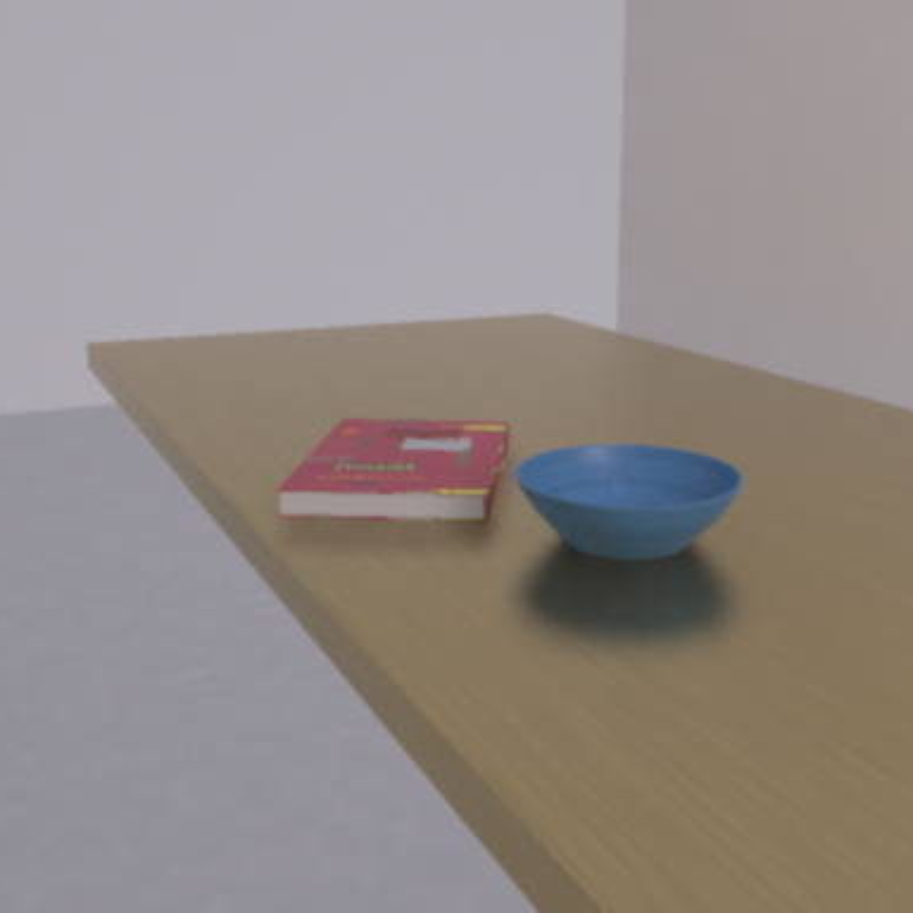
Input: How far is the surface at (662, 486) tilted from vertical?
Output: 39°
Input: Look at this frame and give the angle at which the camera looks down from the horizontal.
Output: 15°
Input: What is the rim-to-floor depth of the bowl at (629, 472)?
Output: 3 cm
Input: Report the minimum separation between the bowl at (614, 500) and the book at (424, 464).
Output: 3 cm
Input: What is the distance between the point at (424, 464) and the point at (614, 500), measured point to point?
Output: 13 cm
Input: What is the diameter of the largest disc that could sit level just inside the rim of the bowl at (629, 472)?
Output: 12 cm
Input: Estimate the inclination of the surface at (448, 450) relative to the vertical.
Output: 90°
